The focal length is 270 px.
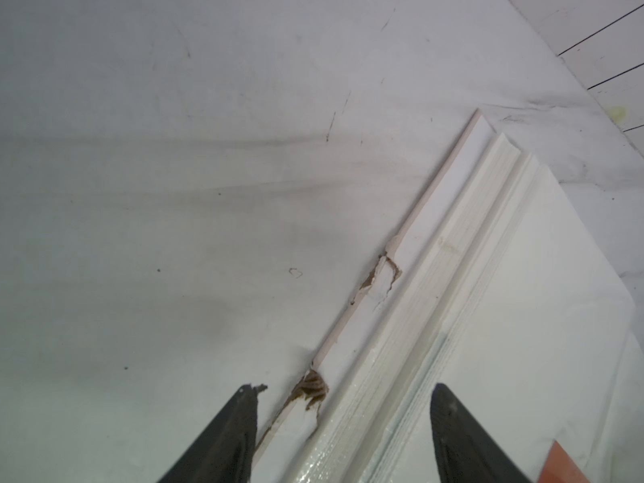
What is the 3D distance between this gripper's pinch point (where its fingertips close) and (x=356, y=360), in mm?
47

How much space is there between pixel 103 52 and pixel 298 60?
78mm

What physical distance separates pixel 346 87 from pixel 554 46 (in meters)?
0.223

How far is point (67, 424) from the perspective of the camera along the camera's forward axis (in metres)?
0.098

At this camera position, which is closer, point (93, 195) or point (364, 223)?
point (93, 195)

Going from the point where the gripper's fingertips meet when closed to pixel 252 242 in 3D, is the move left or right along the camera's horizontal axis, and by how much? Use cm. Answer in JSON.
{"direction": "left", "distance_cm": 3.5}

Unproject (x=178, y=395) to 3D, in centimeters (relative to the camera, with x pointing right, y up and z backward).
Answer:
(-5.7, -5.7, -11.0)

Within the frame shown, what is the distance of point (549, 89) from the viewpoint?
0.694ft

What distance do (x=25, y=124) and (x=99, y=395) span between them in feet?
0.299

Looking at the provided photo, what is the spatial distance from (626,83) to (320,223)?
319mm

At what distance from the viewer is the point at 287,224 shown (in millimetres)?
129

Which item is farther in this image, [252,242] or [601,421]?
[601,421]

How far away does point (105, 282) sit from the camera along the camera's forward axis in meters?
0.103

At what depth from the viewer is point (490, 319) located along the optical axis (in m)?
0.164

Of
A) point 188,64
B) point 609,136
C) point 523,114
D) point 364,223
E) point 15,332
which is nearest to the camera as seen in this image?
point 15,332

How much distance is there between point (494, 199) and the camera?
178 millimetres

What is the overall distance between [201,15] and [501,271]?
8.18 inches

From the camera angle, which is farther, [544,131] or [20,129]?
[544,131]

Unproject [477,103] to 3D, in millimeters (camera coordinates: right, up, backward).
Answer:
(106, 88, -179)

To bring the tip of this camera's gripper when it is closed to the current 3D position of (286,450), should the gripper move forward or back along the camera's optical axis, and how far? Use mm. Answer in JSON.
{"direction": "forward", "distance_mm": 30}

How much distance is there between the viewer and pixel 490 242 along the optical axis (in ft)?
0.560

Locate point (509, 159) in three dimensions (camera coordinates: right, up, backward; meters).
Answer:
(0.133, 0.055, -0.186)

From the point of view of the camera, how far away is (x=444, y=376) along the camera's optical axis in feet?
0.499

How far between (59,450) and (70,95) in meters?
0.116

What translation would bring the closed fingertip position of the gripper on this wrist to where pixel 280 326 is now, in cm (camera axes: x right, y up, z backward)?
(-2.4, 1.4, -3.1)

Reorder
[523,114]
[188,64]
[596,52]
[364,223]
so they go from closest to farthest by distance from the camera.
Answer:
[188,64] → [364,223] → [523,114] → [596,52]

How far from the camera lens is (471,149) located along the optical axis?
175 mm
